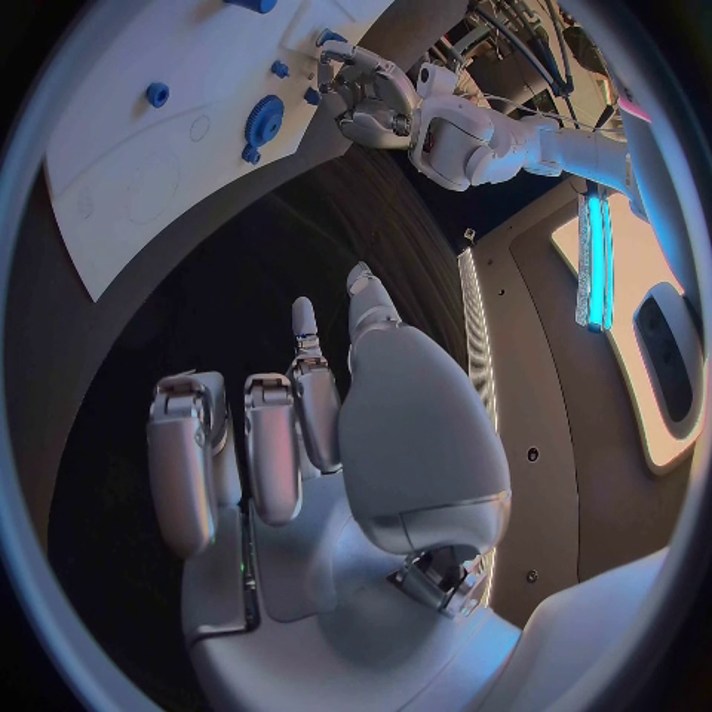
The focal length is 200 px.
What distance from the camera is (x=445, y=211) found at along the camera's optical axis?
2.466 meters

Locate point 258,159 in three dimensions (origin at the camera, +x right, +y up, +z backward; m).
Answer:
(-0.126, 0.216, -0.207)

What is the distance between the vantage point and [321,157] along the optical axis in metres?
0.474

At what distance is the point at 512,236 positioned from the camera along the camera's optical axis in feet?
6.274

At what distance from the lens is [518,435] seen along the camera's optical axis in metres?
1.020

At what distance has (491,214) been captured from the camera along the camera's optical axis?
221.7 centimetres

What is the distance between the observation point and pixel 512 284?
1643 mm

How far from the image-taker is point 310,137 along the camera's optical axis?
33.5 centimetres

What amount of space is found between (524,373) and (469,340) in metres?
0.674

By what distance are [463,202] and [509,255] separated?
38.21 inches

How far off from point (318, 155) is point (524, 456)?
1600mm

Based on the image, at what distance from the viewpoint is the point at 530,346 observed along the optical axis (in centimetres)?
122.1

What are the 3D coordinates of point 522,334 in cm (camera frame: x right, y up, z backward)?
(145.9, 14.5, -132.5)

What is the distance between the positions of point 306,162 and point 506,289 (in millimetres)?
2171
